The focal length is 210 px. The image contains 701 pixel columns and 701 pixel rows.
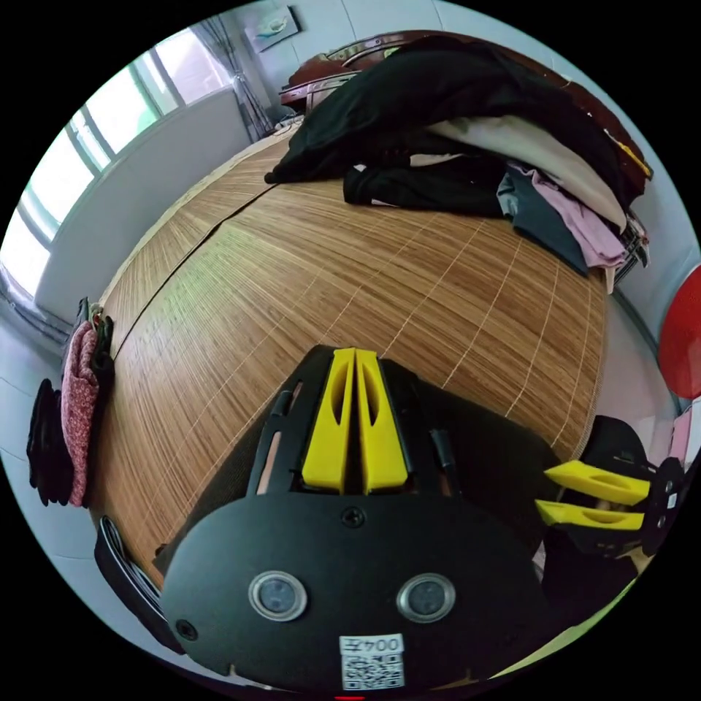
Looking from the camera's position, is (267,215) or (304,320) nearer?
(304,320)

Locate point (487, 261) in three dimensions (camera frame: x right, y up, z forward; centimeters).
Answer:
(16.8, 11.8, 20.7)

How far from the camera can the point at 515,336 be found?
0.171 m

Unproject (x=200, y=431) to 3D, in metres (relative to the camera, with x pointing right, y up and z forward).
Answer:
(-0.180, -0.088, 0.196)

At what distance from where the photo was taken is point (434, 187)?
25.6 cm

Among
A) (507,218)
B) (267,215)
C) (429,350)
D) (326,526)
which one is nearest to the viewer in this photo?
(326,526)

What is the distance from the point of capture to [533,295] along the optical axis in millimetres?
182

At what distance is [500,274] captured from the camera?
7.81 inches

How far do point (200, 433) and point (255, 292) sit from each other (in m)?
0.191

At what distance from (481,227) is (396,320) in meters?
0.212

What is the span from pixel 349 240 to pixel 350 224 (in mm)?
39

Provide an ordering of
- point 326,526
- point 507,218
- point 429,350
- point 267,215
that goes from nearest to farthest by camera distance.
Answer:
point 326,526 < point 429,350 < point 507,218 < point 267,215

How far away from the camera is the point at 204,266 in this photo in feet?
0.990

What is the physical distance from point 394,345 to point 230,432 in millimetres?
194

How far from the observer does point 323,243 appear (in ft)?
0.851

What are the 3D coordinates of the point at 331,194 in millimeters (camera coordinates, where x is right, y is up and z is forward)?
(-37, 298, 310)

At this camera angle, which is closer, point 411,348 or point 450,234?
point 411,348

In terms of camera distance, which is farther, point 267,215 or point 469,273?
point 267,215

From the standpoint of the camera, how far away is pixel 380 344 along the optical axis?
0.639 feet

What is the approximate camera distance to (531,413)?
0.471 ft

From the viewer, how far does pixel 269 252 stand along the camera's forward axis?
274 mm

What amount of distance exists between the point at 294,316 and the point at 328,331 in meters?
0.047

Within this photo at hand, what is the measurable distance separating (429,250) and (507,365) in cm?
16.1
